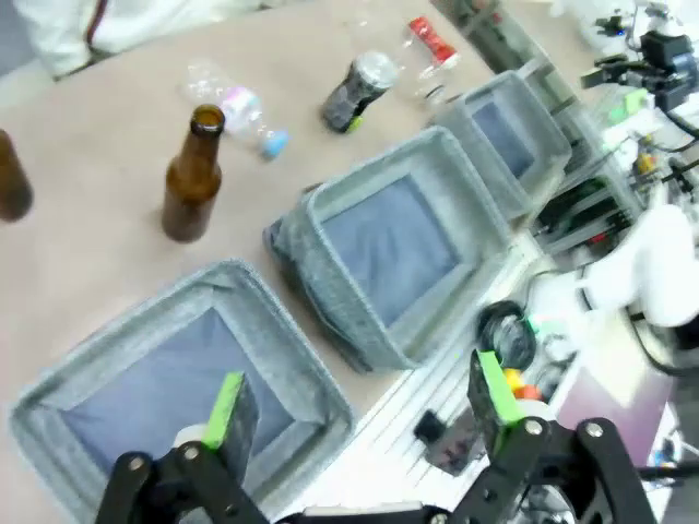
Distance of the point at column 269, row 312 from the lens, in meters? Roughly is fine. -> About 0.39 m.
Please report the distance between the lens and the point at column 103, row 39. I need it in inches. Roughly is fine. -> About 18 in.
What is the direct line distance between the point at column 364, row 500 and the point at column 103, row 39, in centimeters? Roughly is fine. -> About 85 cm.
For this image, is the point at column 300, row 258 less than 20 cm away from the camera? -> No.
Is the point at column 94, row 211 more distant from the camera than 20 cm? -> Yes.
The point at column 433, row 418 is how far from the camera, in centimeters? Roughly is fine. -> About 66 cm.
